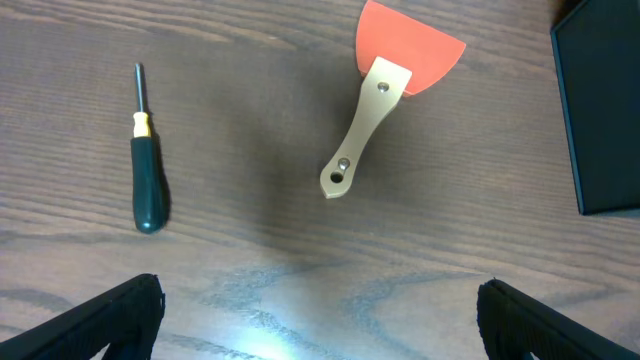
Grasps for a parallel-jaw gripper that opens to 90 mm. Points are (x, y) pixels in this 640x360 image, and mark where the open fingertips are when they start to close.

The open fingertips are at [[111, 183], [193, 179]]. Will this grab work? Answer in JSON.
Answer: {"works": true}

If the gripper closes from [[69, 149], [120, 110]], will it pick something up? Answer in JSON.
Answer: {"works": false, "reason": "misses"}

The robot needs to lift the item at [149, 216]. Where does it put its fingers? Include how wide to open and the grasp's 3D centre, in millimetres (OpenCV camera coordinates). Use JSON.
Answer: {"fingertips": [[125, 176], [175, 168]], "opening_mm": 41, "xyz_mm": [-139, -6, 262]}

